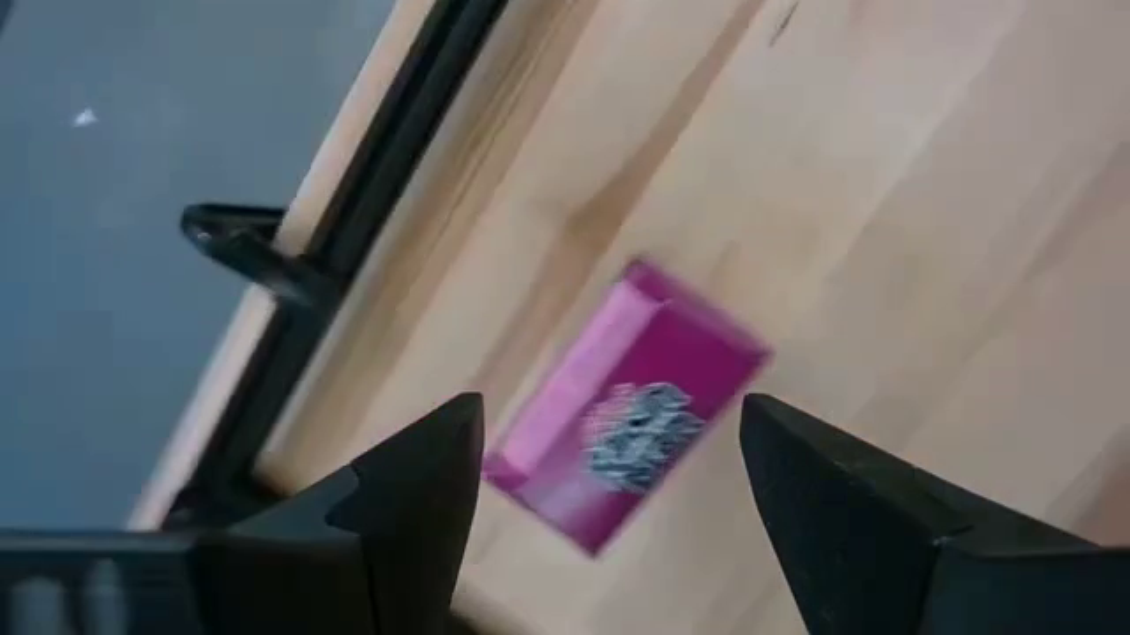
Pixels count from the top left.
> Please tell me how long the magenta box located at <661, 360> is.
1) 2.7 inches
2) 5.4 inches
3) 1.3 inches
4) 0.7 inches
1)
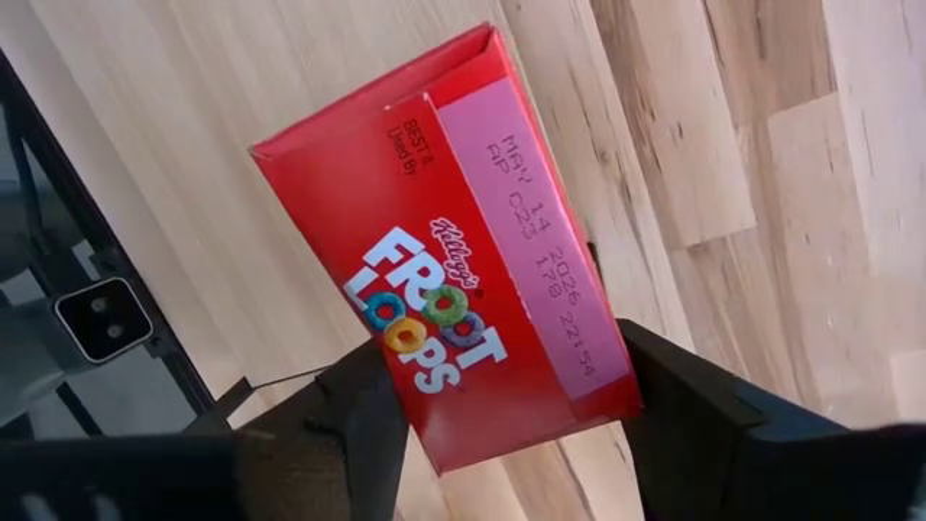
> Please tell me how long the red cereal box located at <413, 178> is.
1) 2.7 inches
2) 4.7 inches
1)
